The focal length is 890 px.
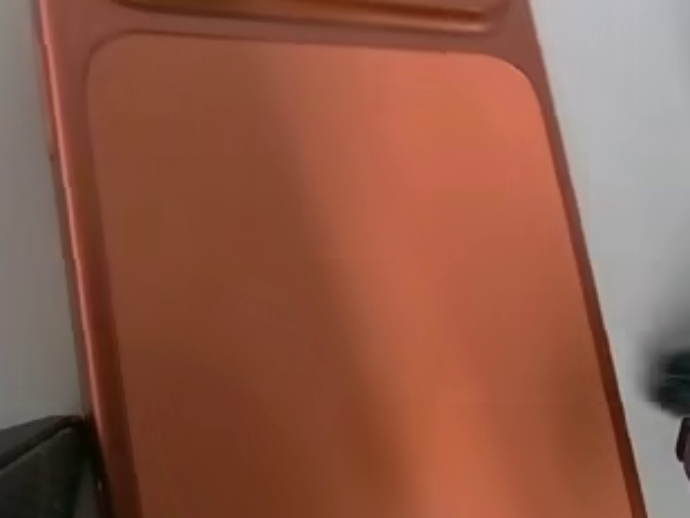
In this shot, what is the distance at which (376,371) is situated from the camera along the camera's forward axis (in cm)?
10.3

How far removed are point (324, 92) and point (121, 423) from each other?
4.8 cm

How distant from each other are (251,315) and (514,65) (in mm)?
56

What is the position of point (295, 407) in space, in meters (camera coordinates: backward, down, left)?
(-0.097, 0.017, 0.005)

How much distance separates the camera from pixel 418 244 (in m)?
0.112

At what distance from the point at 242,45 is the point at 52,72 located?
23mm

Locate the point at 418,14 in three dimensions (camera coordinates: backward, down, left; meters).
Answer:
(-0.121, -0.032, -0.010)

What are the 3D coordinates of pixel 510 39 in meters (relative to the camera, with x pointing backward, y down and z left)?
(-0.130, -0.031, -0.023)

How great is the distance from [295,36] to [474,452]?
5.5cm

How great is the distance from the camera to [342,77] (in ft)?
0.369

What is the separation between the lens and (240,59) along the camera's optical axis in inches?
4.16

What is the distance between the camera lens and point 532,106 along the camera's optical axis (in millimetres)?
128

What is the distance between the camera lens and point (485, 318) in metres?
0.113

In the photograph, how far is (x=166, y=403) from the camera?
0.089 m

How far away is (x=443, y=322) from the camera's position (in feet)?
0.360

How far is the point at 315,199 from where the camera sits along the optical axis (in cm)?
10.6

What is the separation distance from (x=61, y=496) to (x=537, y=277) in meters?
0.067

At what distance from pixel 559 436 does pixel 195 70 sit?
63 millimetres
